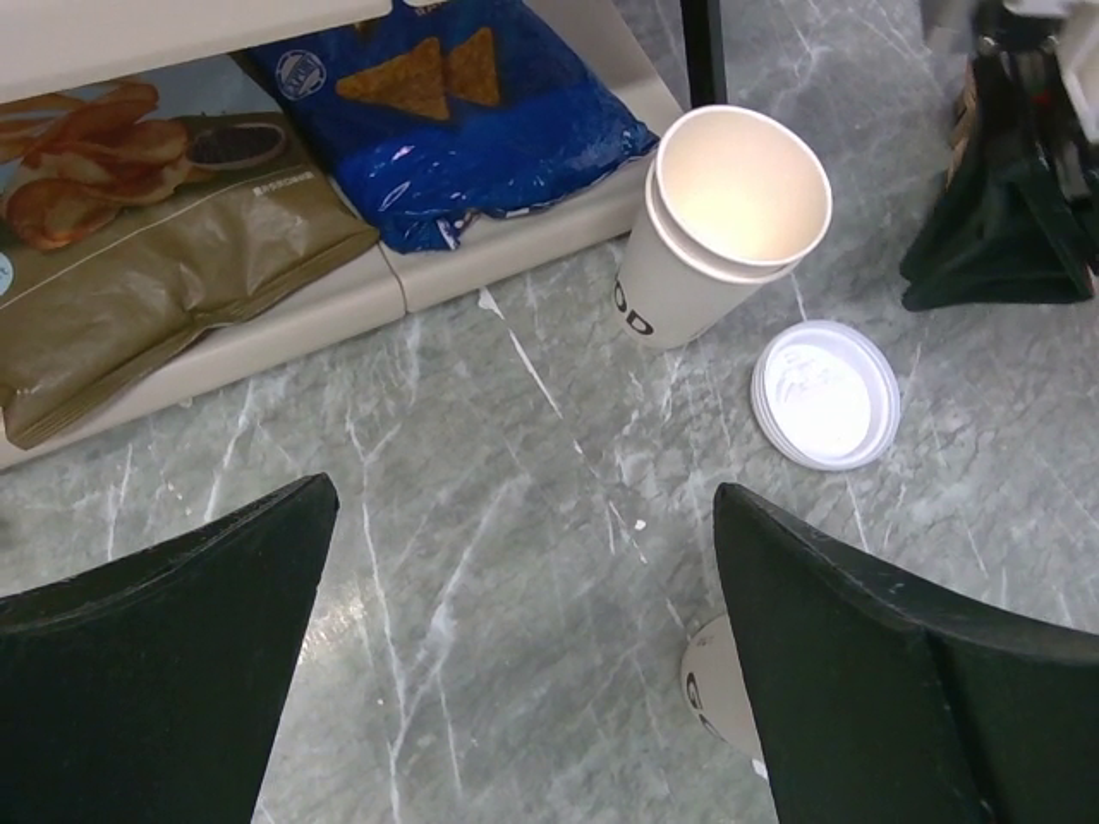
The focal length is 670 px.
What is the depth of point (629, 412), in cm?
40.3
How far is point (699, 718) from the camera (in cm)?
34.5
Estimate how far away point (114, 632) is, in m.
0.076
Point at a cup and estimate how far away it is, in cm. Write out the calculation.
Location: (739, 193)
Opposite edges: (692, 338), (766, 116)
Size in the image = √((766 - 692)² + (338 - 116)²) = 234 px
Physical size ≈ 12.1 cm
Distance from the camera = focal length · physical size / size in the image = 670 · 12.1 / 234 = 34.6 cm
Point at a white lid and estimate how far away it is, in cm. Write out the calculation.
Location: (826, 393)
Opposite edges: (825, 321), (825, 469)
Size in the image = 469 - 321 = 148 px
Physical size ≈ 9.3 cm
Distance from the camera = focal length · physical size / size in the image = 670 · 9.3 / 148 = 42.1 cm
